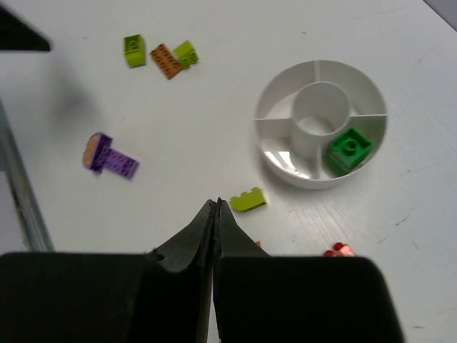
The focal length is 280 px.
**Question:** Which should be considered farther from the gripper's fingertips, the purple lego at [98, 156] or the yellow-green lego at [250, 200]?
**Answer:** The purple lego

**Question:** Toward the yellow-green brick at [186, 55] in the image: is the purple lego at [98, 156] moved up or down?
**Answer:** Up

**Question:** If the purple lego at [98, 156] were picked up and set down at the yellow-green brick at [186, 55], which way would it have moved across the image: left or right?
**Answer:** Right

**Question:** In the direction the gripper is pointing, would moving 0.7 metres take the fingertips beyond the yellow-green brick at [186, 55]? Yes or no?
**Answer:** Yes

